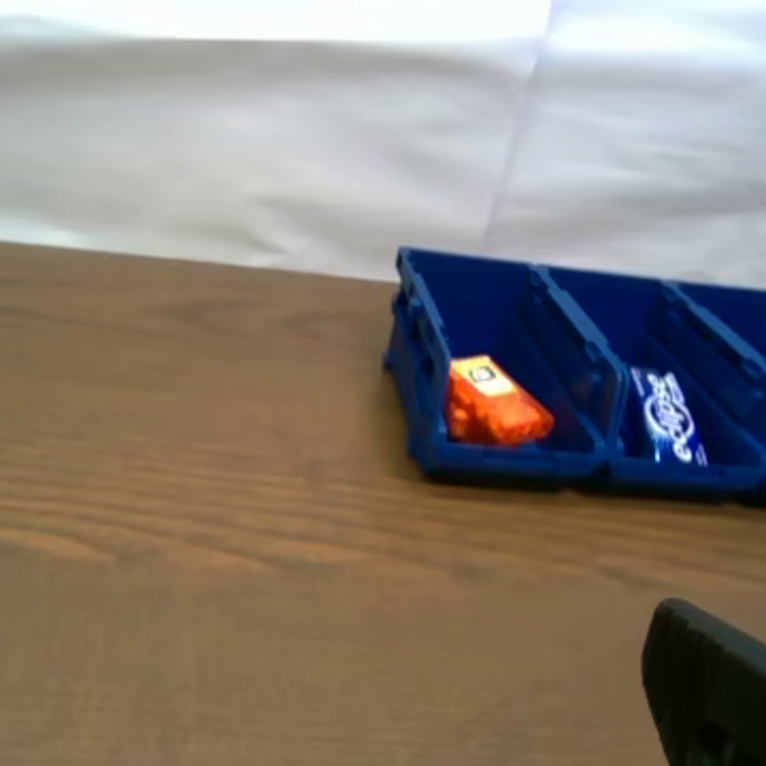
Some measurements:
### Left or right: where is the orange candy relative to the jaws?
Right

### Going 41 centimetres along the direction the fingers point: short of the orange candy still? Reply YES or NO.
NO

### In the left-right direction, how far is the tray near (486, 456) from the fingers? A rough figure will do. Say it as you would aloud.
Right nine centimetres

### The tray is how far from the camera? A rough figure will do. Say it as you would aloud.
Thirty-seven centimetres

